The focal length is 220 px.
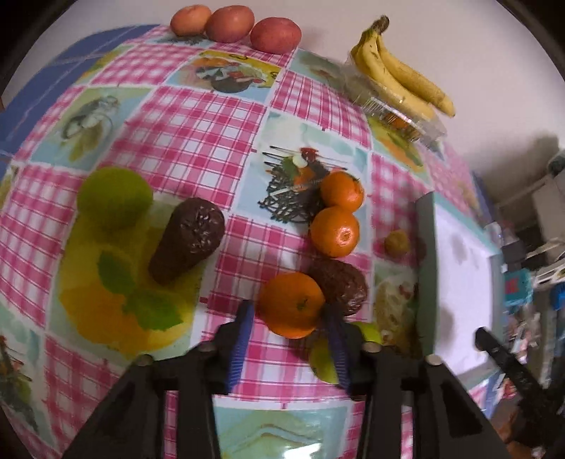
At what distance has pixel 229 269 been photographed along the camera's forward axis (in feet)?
0.452

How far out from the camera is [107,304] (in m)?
0.100

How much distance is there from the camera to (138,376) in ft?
0.163

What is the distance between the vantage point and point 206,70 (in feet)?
0.583

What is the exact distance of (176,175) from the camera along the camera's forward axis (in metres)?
0.141

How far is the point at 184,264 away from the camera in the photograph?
0.112 metres

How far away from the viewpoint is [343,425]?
0.129m

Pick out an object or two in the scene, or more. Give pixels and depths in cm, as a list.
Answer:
- rough dark avocado (340, 284): 13.4 cm
- checked oilcloth (184, 123): 15.3 cm

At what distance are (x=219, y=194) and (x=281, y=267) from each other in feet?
0.229

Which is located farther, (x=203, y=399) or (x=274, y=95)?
(x=274, y=95)

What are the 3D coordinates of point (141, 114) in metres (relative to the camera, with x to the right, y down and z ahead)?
(-0.135, -0.125, 0.141)

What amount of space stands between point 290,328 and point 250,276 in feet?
0.146

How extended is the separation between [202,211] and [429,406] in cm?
13.2

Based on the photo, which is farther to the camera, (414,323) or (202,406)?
(414,323)

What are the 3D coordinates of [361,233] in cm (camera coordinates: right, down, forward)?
(6.8, -1.3, 18.5)

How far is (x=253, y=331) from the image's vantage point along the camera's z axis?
0.131m

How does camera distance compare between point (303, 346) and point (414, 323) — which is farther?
point (414, 323)

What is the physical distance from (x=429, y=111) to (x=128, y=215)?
0.401 metres
